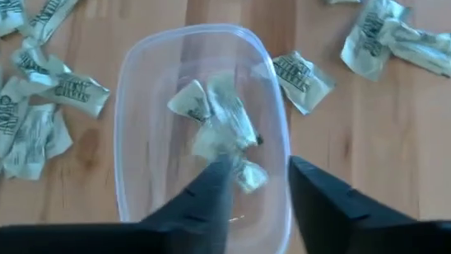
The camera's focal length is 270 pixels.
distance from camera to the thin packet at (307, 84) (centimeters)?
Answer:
19.3 cm.
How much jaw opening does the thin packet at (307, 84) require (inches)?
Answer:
1.2 in.
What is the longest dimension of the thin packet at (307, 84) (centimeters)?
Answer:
4.4 cm.
